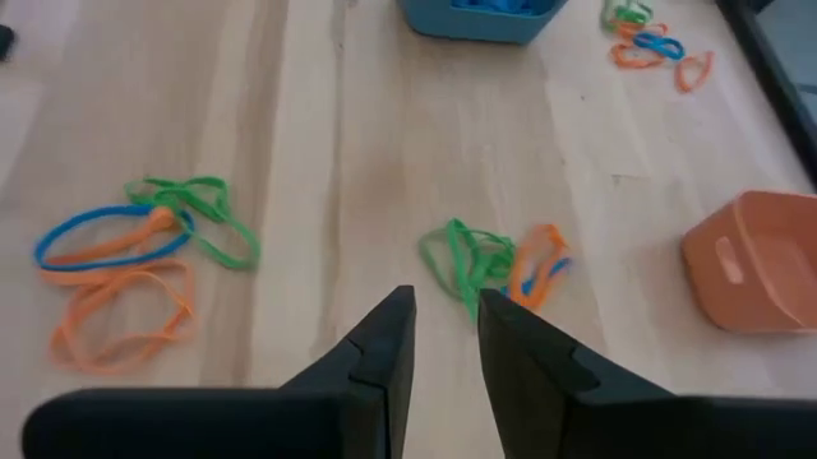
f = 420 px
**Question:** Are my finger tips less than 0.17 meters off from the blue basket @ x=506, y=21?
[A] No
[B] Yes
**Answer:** A

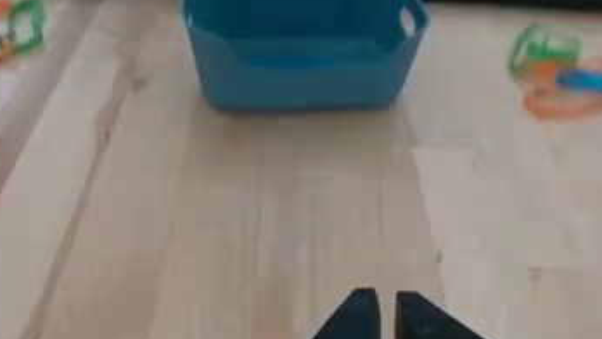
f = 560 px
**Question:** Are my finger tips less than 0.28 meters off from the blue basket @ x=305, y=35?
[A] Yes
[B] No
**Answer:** B

